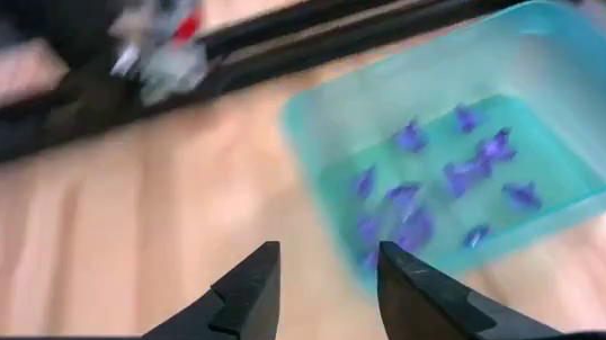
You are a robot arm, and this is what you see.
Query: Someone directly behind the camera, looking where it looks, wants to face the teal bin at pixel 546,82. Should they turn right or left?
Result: right
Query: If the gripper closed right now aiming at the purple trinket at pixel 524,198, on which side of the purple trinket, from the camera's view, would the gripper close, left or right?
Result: left
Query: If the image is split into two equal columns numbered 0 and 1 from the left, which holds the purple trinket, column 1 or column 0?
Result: column 1
